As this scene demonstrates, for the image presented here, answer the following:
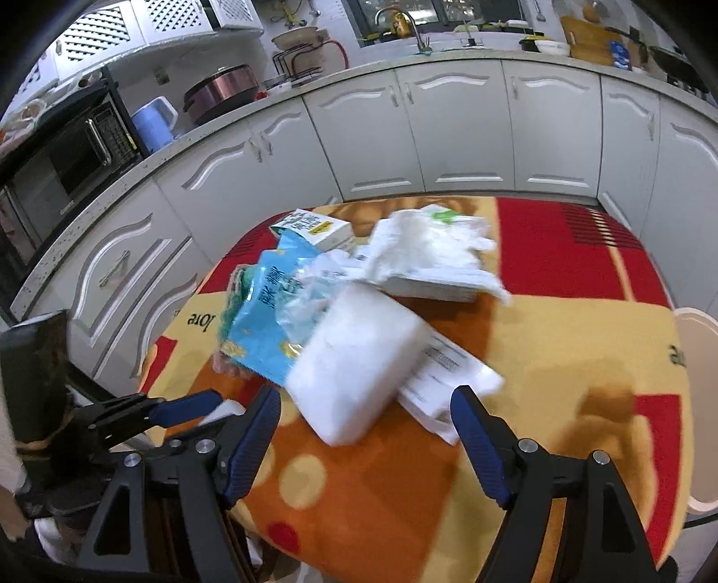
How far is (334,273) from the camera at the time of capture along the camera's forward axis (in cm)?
17.5

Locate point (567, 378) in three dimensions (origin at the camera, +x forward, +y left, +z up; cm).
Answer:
(14.2, -13.5, -3.9)

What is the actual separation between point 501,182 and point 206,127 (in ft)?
4.098

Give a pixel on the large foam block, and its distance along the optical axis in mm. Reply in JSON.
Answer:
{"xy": [359, 359], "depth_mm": 148}

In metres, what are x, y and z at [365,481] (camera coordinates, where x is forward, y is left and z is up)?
(0.146, -0.003, -0.098)

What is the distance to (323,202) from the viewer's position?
1278 mm

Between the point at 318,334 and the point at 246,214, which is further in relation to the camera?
the point at 246,214

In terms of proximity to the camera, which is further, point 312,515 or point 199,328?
point 199,328

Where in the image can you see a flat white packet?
[449, 381]

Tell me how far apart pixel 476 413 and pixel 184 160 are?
0.848m

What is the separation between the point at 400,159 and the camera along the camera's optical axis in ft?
3.850

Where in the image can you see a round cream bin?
(700, 404)

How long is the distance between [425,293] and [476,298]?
0.078 metres

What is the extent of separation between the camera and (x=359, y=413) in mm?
144

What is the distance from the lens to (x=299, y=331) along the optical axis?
0.186 meters

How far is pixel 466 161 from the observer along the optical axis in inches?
42.27

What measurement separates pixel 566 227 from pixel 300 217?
308 millimetres

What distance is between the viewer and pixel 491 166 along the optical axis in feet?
3.441

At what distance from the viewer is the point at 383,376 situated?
0.468ft

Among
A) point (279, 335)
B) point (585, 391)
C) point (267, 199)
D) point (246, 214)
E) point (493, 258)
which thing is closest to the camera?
point (585, 391)
